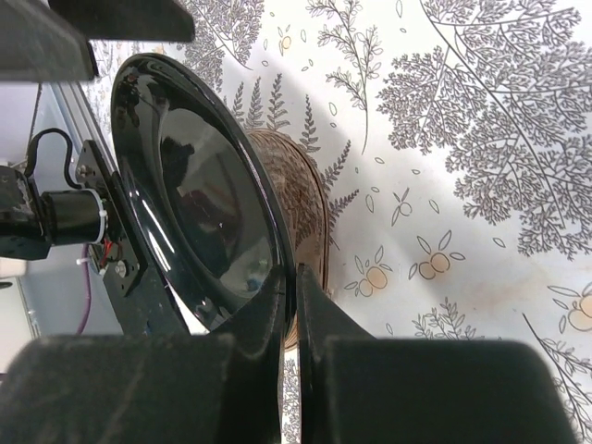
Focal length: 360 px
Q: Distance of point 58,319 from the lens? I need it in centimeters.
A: Roughly 62.1 cm from the viewpoint.
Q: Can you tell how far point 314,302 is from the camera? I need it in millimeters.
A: 100 mm, roughly.
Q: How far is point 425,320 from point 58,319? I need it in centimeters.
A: 65.6 cm
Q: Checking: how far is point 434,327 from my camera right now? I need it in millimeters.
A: Roughly 182 mm.
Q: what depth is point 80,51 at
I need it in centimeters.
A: Estimated at 10.5 cm.
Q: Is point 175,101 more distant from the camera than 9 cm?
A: yes
